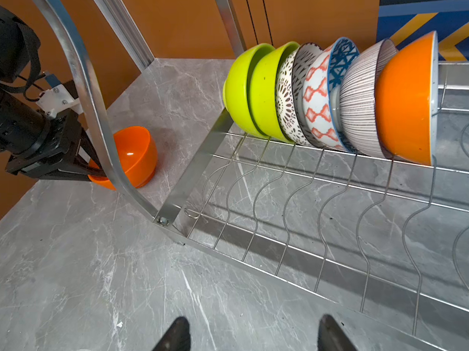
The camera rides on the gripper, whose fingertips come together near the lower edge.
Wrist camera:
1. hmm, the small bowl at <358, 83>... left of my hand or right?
right
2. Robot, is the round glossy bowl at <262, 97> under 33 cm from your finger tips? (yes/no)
yes
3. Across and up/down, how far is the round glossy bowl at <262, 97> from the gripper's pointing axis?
right by 8 mm, up by 42 mm
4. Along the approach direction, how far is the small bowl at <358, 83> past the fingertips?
189 mm
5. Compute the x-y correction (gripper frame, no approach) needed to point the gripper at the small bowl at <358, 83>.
right by 95 mm, up by 61 mm
